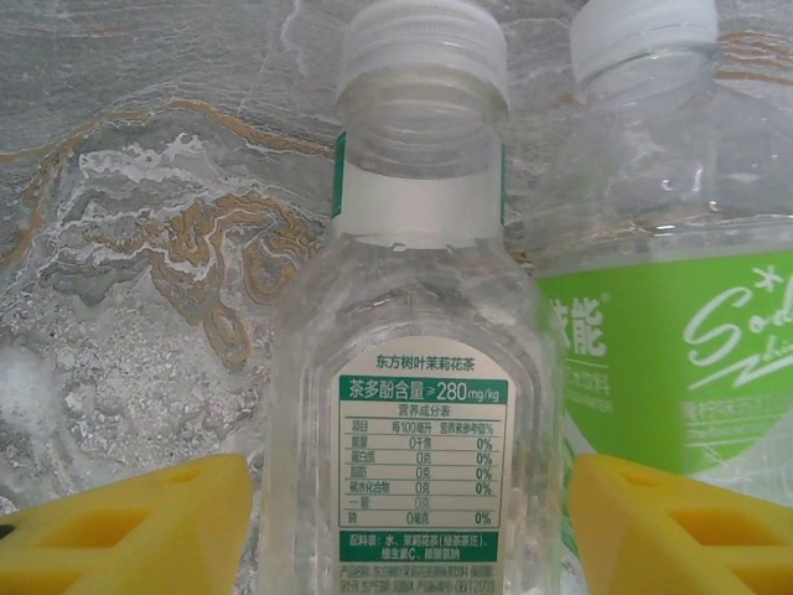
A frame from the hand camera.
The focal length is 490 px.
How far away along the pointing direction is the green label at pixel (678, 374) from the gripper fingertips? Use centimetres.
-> 0.9cm.
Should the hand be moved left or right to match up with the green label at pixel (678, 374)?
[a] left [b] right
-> b
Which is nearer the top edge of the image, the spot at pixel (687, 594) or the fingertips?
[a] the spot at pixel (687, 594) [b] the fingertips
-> b
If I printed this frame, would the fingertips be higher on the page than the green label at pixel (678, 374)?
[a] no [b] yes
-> a
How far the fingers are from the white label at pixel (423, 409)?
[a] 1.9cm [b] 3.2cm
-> a
